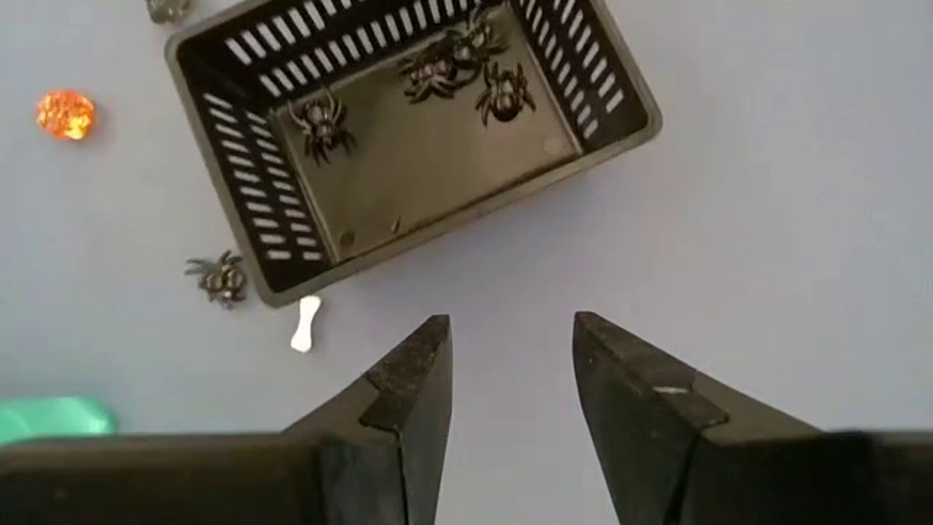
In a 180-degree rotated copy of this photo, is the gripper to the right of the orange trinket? No
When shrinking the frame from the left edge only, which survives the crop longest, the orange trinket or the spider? The spider
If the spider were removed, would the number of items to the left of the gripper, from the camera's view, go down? Yes
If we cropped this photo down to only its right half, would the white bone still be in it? No
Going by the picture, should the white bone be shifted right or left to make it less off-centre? Right
